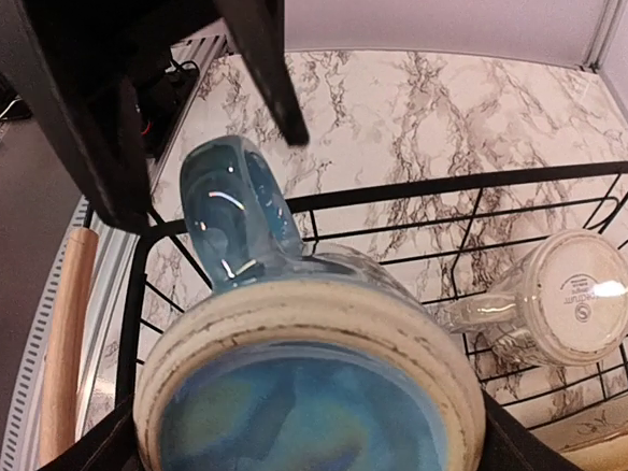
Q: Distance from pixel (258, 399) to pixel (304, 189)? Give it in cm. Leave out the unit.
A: 35.8
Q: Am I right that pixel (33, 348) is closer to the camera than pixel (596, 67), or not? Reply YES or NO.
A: YES
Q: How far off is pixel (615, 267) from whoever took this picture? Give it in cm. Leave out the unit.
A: 18.3
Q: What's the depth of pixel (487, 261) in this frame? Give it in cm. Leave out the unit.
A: 35.4
